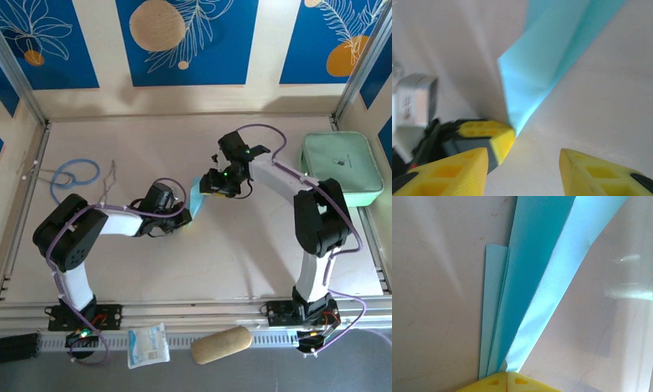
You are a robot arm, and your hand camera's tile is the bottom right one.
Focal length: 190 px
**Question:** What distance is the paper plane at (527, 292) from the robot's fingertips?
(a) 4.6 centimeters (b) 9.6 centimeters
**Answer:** (a)

